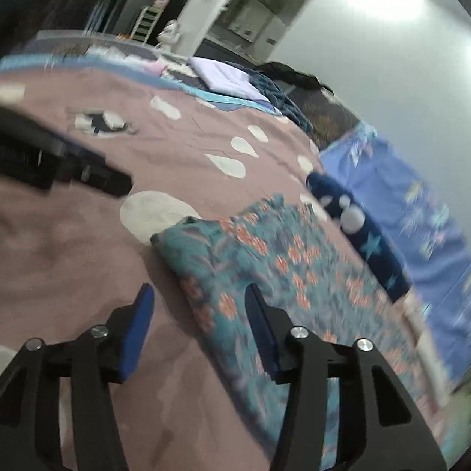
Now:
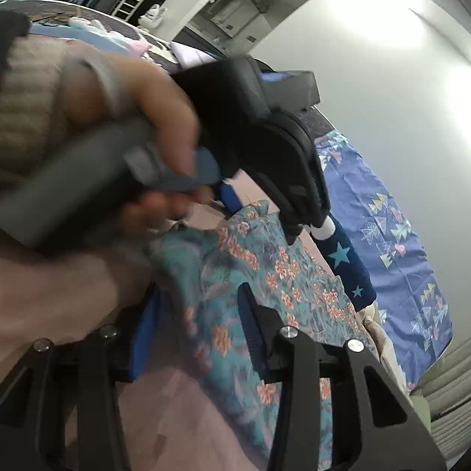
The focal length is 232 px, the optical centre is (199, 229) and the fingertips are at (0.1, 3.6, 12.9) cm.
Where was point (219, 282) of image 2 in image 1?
[226, 262]
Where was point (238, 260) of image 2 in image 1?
[245, 245]
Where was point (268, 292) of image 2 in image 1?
[277, 273]
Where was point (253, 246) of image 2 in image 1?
[264, 234]
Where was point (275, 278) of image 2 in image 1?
[287, 262]
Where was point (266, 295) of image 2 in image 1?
[274, 275]
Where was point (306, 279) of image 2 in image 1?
[325, 265]
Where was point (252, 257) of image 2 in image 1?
[261, 244]
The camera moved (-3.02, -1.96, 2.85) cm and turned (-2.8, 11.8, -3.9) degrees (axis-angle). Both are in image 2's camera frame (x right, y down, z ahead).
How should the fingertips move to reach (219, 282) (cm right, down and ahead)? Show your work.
Same point in image 1: (226, 262)
Lens distortion: small
Corrected for the turn = (226, 262) rotated by (2.8, -11.8, 3.9) degrees = (176, 251)
Parallax in x = 176 - 219 = -43 px
Pixels from centre = 176 - 199 = -23 px
Depth = (focal length * move right - pixels from centre * move ahead) / parallax = (232 * (-3.02) - (-23) * 2.85) / (-43) = (-700.64 - (-65.55)) / (-43) = -635.09 / (-43) = 14.8 cm
Right of the camera ≈ 1.4 cm
Down from the camera ≈ 3.5 cm
From the fingertips = (right, down, depth) - fingertips = (1.4, 3.5, 14.8) - (0.1, 3.6, 12.9) = (1.3, -0.1, 1.9) cm
Is that point where the fingertips would close? no
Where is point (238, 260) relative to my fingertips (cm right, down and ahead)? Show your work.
Same point in image 1: (245, 245)
Lens distortion: small
Corrected for the turn = (245, 245) rotated by (2.8, -11.8, 3.9) degrees = (196, 235)
Parallax in x = 196 - 238 = -42 px
Pixels from centre = 196 - 199 = -3 px
Depth = (focal length * move right - pixels from centre * move ahead) / parallax = (232 * (-3.02) - (-3) * 2.85) / (-42) = (-700.64 - (-8.55)) / (-42) = -692.09 / (-42) = 16.5 cm
Right of the camera = (x - centre x) * depth / focal length = (238 - 199) * 16.5 / 232 = 2.8 cm
Down from the camera = (y - centre y) * depth / focal length = (260 - 229) * 16.5 / 232 = 2.2 cm
From the fingertips = (right, down, depth) - fingertips = (2.8, 2.2, 16.5) - (0.1, 3.6, 12.9) = (2.7, -1.4, 3.6) cm
Is that point where the fingertips would close? no
